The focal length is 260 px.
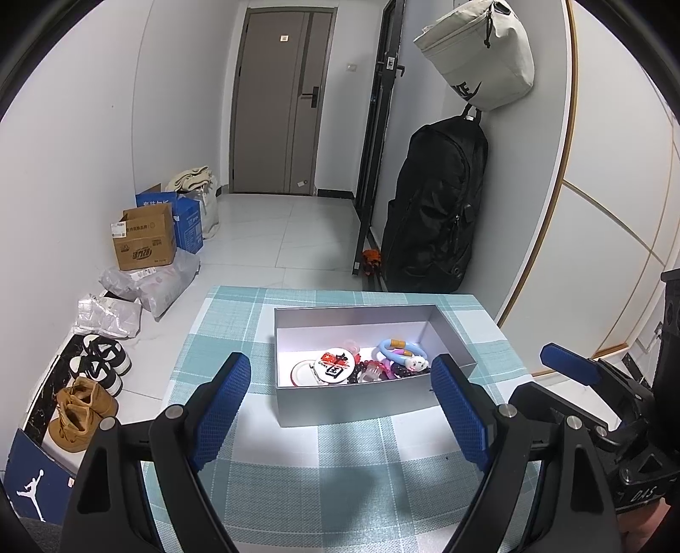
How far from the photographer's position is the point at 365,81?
1.78m

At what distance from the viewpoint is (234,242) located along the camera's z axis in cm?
141.5

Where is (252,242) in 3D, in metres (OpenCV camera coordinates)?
(-0.501, -0.272, 1.437)

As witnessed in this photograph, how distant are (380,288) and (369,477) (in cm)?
98.0

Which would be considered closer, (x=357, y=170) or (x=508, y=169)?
(x=508, y=169)

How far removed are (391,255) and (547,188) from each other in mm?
409

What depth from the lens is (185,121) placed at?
1222mm

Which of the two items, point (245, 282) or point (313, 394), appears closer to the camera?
point (313, 394)

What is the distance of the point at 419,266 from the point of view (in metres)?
0.56

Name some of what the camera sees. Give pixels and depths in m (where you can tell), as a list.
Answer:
- black backpack (438,209): 0.476 m
- light-blue ring bracelet (400,349)
- round red-and-white badge (338,364): 0.258 m
- grey box (361,400): 0.198 m
- small white doll charm (417,363): 0.252 m
- checked teal tabletop (340,489): 0.161 m

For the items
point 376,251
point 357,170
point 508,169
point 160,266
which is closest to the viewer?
point 508,169

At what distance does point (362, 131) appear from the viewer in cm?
206.6

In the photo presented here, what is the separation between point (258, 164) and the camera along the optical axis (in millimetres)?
2181

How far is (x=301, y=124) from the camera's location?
78.79 inches

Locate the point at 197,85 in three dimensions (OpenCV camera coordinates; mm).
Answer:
(-982, -1418, 1198)

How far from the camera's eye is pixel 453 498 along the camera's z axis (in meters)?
0.15

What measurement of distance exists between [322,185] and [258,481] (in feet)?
8.15

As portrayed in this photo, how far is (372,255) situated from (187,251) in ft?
3.04
